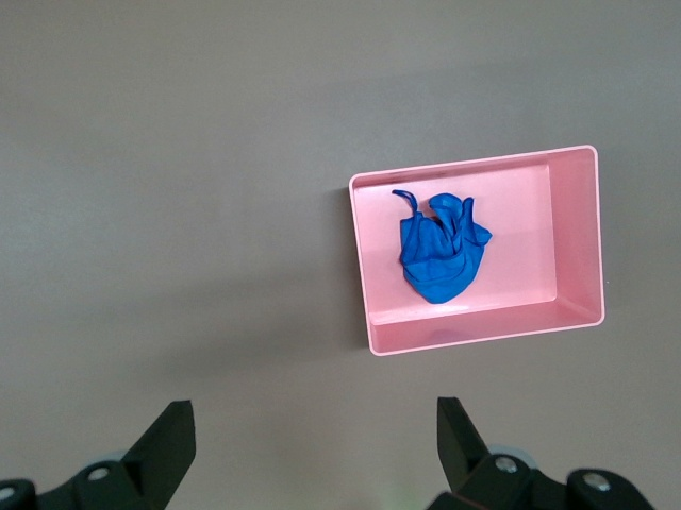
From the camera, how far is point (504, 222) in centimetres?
62.9

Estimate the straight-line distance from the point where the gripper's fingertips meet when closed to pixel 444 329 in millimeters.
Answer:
470

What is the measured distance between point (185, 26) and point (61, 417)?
2.074ft

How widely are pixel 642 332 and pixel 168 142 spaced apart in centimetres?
79.7

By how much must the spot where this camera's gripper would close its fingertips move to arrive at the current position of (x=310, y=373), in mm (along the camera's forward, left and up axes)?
(492, 42, -126)

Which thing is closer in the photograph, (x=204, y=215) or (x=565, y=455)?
(x=204, y=215)

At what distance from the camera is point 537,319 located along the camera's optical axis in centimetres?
59.4

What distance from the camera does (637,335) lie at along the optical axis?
26.08 inches

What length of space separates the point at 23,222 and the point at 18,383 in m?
0.256

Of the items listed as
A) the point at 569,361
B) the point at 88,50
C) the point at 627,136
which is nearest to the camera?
the point at 88,50

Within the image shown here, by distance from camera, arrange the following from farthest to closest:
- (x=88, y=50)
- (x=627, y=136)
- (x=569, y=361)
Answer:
1. (x=569, y=361)
2. (x=627, y=136)
3. (x=88, y=50)

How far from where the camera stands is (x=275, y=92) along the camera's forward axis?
1.943ft

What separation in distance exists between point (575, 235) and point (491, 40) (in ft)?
1.003

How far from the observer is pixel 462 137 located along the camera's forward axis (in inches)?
23.99

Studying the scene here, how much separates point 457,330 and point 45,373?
25.21 inches

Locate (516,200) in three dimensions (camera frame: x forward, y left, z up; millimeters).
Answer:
(624, -264, 86)

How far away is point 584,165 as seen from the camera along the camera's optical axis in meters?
0.542

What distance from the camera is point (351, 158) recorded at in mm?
609

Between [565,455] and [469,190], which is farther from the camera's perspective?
[565,455]

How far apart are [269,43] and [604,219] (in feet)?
1.867

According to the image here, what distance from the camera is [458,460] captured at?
12.2 centimetres

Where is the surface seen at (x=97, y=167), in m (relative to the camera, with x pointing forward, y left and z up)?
(0.600, 0.361, 0.131)

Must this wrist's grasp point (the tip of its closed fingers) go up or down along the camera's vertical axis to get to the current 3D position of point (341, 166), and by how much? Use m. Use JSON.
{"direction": "up", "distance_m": 0.194}

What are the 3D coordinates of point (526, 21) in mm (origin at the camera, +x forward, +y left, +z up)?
(588, -264, 339)

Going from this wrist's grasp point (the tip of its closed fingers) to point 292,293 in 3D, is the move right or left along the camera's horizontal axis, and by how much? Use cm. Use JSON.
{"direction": "left", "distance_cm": 6.8}

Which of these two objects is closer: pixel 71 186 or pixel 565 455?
pixel 71 186

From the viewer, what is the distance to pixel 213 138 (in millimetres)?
599
